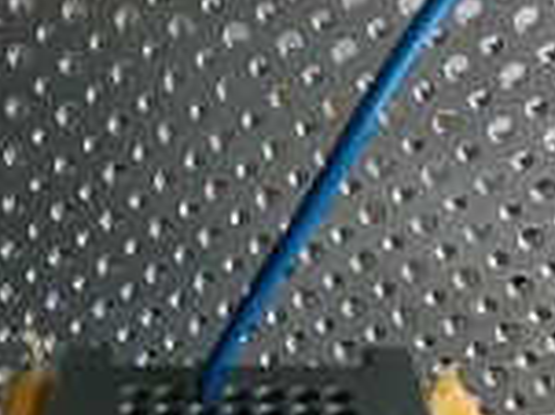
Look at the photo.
Give me the range from the camera to the spot at column 262, row 321. (in millimetres)

444 mm

How far apart, point to point, are the spot at column 108, row 152 and the spot at column 413, row 152 (millimetres)?

116 mm

Camera-to-spot at column 115, row 93 range (millimetres)?

414 mm

Where along the depth axis is the spot at column 553, row 16, counting from the camera (millimetres)?

391 mm

Please compute the straight-line distance between the spot at column 115, row 93 and the spot at column 45, row 53. (in millimetres)

30 mm

What distance separates the spot at column 413, row 152 from the camera (millimetres)?

414 mm

